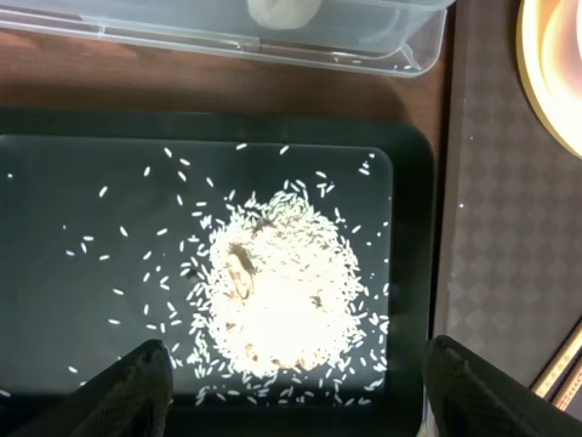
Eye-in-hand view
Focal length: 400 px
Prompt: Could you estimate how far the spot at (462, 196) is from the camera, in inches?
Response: 9.9 inches

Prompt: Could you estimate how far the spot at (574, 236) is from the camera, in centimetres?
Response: 25.6 centimetres

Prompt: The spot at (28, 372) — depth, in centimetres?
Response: 23.9 centimetres

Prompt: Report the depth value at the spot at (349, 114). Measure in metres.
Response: 0.245 metres

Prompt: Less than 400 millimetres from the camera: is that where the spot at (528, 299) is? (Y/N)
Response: Y

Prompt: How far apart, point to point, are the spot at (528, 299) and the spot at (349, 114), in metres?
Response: 0.168 metres

